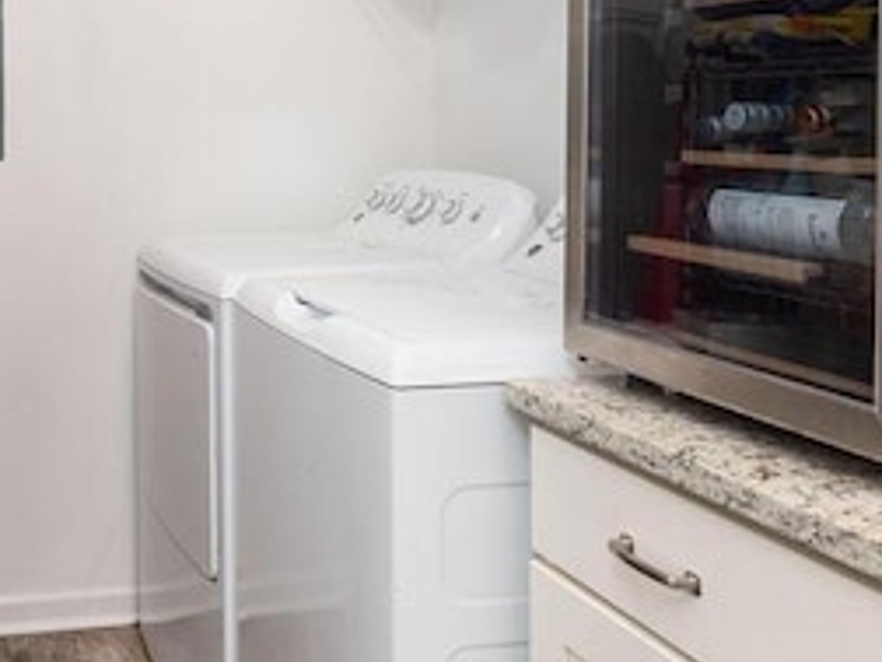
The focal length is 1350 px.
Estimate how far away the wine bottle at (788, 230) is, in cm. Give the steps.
Opposite edges: (704, 218), (873, 232)
Real span ≈ 15.3 cm
Apparent span = sqrt((873 - 704)^2 + (232 - 218)^2) = 170 px
Depth = focal length * real span / apparent span = 1350 * 15.3 / 170 = 121.5 cm
